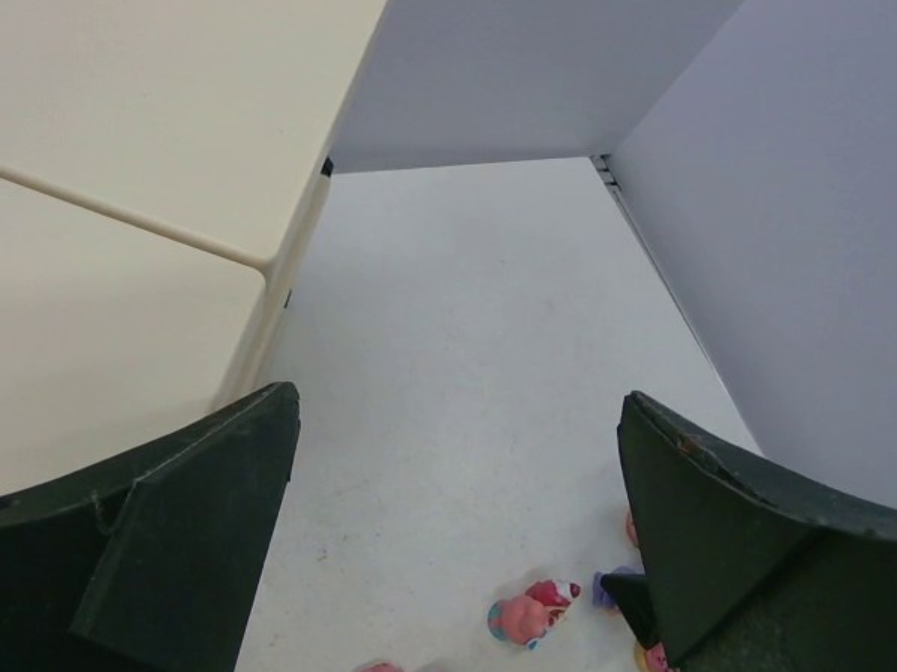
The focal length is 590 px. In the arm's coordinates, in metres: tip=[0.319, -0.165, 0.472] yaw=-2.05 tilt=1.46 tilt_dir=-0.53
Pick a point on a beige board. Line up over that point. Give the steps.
Beige board: pixel (128, 325)
Where the gripper would land: (251, 605)
Offset right in the picture ~ -0.081 m
Offset up in the picture ~ 0.014 m
Picture right, in the arm's axes = (cos(yaw), sin(yaw)) = (cos(-2.05), sin(-2.05)) = (-0.461, -0.887)
Picture up, in the arm's axes = (-sin(yaw), cos(yaw)) = (0.887, -0.461)
Move = offset right * picture right + offset up * picture up = -0.081 * (-0.461, -0.887) + 0.014 * (0.887, -0.461) = (0.050, 0.065) m
Goal = tip + move = (0.319, -0.165) + (0.050, 0.065) = (0.369, -0.100) m
Length of the move = sqrt(0.050**2 + 0.065**2) = 0.082 m
Lined up to begin with (within 0.02 m)? 0.082 >= 0.02, so no
